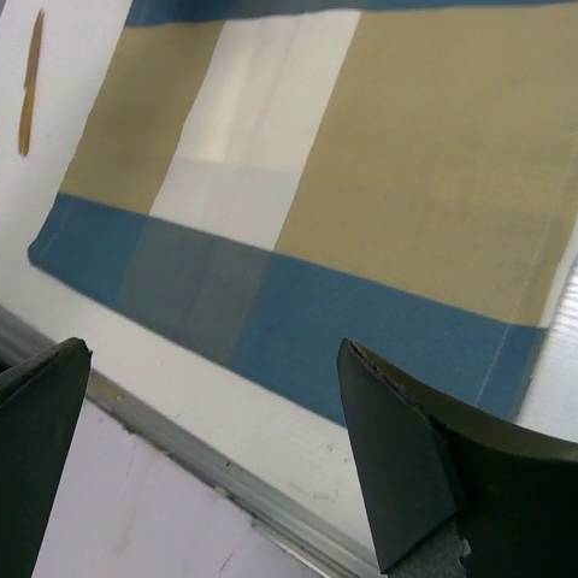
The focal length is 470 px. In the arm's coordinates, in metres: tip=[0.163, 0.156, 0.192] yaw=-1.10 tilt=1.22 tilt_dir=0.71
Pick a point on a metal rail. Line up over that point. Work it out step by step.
Metal rail: pixel (210, 463)
Where the gripper would land: (379, 386)
Gap right in the image: about -0.132 m
Gap up in the image: about -0.052 m
Image right, in the arm's axes = (cos(yaw), sin(yaw)) = (cos(-1.10), sin(-1.10)) = (0.454, -0.891)
Image up, in the arm's axes = (-sin(yaw), cos(yaw)) = (0.891, 0.454)
Move = gap right * image right + gap up * image up = -0.132 * (0.454, -0.891) + (-0.052) * (0.891, 0.454) = (-0.106, 0.094) m
New position = tip + move = (0.163, 0.156) + (-0.106, 0.094) = (0.057, 0.250) m
Distance to move = sqrt((-0.106)^2 + 0.094^2) = 0.142 m
Lined up before the move (within 0.02 m)? 0.142 >= 0.02, so no
